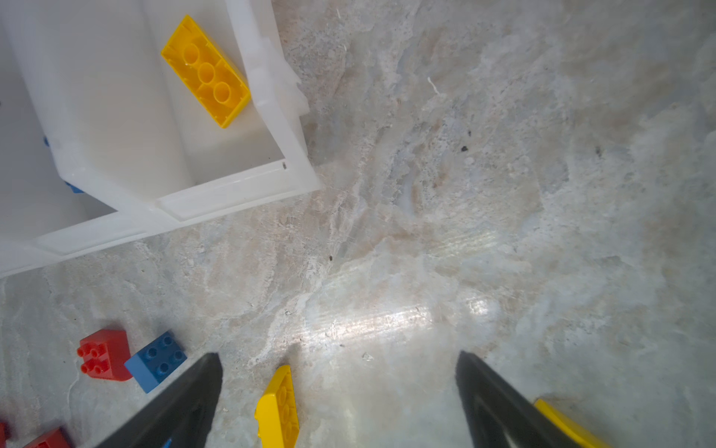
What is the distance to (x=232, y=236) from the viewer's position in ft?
0.70

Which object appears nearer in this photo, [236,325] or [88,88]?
[88,88]

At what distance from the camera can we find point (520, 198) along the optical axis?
169 mm

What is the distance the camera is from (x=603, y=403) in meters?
0.18

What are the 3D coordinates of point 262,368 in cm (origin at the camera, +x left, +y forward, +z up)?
(7.2, 22.9, -12.4)

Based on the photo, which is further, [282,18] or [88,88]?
[282,18]

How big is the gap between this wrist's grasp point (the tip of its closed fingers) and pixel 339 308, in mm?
113

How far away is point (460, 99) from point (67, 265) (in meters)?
0.39

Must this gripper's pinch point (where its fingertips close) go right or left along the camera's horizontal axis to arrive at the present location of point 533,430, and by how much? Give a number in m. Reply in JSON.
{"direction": "right", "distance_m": 0.046}

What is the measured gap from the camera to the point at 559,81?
15.5cm

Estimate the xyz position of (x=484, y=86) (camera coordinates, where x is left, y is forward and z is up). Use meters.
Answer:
(-0.093, 0.163, 0.084)

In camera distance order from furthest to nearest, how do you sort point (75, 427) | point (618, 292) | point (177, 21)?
point (75, 427) → point (177, 21) → point (618, 292)

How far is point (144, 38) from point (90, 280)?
0.721ft

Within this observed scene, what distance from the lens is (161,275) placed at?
0.23 metres

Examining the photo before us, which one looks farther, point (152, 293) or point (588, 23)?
point (152, 293)

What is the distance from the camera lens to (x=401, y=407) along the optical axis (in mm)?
210

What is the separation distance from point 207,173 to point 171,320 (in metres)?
0.14

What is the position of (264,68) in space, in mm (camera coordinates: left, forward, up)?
(34, 110, 63)

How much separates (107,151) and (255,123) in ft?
0.30

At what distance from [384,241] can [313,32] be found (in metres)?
0.15

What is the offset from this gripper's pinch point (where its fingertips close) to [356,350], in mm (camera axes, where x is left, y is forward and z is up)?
(-14, 115, -48)

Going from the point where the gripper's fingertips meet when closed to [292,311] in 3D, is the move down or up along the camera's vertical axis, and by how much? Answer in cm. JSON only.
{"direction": "down", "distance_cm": 2.0}

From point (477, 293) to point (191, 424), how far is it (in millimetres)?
181

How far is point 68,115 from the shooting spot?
131 millimetres

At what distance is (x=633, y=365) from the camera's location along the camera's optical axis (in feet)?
0.57

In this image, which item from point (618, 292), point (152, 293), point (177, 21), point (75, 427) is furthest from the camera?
point (75, 427)

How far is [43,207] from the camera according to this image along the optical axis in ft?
0.67
